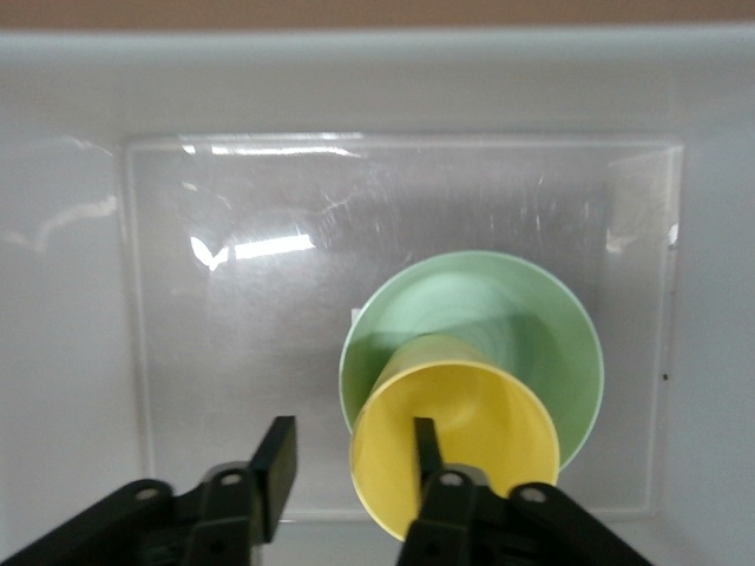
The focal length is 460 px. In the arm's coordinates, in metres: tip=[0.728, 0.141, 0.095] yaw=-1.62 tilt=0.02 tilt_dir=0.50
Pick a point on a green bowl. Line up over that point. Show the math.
Green bowl: pixel (509, 331)
Going straight down, the gripper lands at: (354, 448)
Error right in the image ≈ 0.079 m
Error up in the image ≈ 0.030 m
Image right, in the arm's axes = (cos(yaw), sin(yaw)) = (cos(-1.62), sin(-1.62)) = (-0.049, -0.999)
Image up, in the arm's axes = (-sin(yaw), cos(yaw)) = (0.999, -0.049)
Move = error right × image right + error up × image up = 0.079 × (-0.049, -0.999) + 0.030 × (0.999, -0.049) = (0.026, -0.080) m
Target = tip + move = (0.728, 0.141) + (0.026, -0.080) = (0.754, 0.061) m
Length of the move = √(0.026² + (-0.080)²) = 0.084 m
Already lined up (within 0.02 m)? 0.084 ≥ 0.02, so no
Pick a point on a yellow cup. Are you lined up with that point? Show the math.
Yellow cup: pixel (454, 442)
Going straight down, the gripper lands at: (354, 448)
Error right in the image ≈ 0.046 m
Error up in the image ≈ -0.024 m
Image right, in the arm's axes = (cos(yaw), sin(yaw)) = (cos(-1.62), sin(-1.62)) = (-0.049, -0.999)
Image up, in the arm's axes = (-sin(yaw), cos(yaw)) = (0.999, -0.049)
Move = error right × image right + error up × image up = 0.046 × (-0.049, -0.999) + (-0.024) × (0.999, -0.049) = (-0.026, -0.045) m
Target = tip + move = (0.728, 0.141) + (-0.026, -0.045) = (0.702, 0.096) m
Length of the move = √((-0.026)² + (-0.045)²) = 0.052 m
Lined up (within 0.02 m)? 0.052 ≥ 0.02, so no
